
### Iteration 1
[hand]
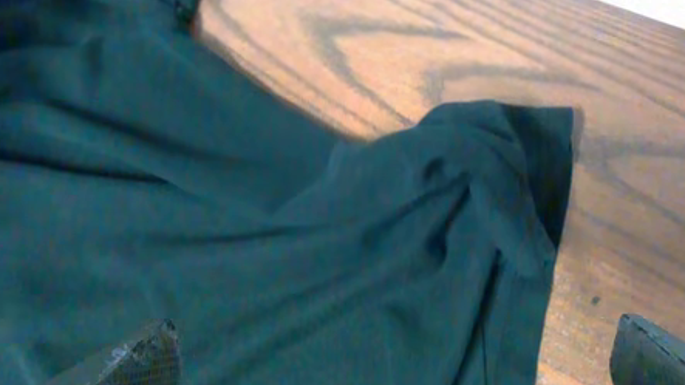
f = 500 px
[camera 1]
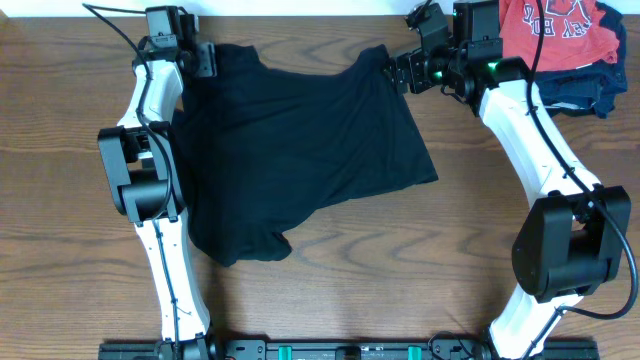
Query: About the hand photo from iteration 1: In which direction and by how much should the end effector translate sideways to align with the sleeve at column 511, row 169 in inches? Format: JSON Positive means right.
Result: {"right_in": 2.2}

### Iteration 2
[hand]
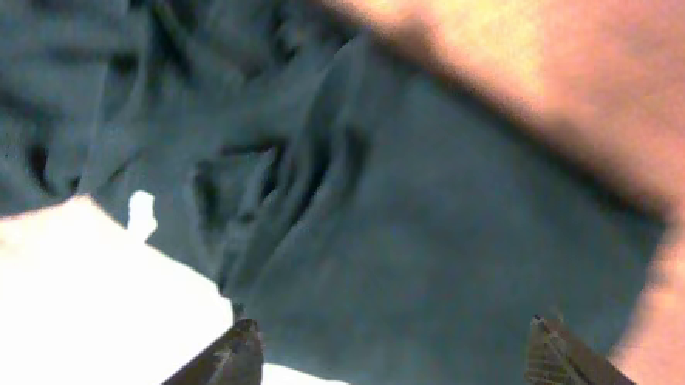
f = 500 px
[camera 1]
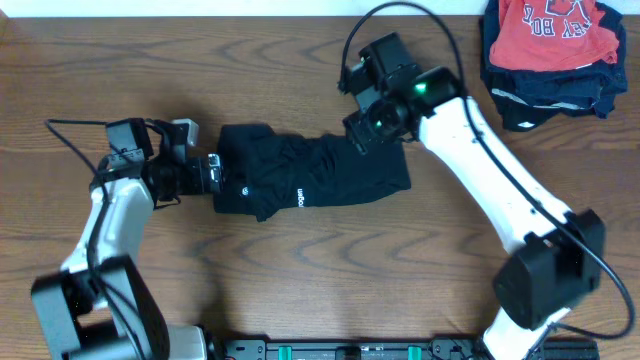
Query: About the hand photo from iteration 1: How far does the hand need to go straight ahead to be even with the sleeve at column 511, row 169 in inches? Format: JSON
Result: {"result_in": 5.7}
